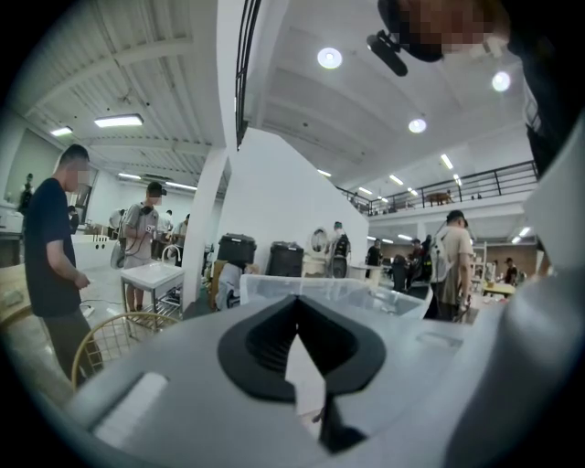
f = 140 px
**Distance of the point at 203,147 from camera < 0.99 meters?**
No.

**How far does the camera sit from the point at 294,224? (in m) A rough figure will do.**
3.0

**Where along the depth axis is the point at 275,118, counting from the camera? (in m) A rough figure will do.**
4.9

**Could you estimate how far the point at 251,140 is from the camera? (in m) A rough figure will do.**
2.8

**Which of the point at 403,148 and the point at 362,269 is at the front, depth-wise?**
point at 362,269

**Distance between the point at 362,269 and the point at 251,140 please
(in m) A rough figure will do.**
4.1

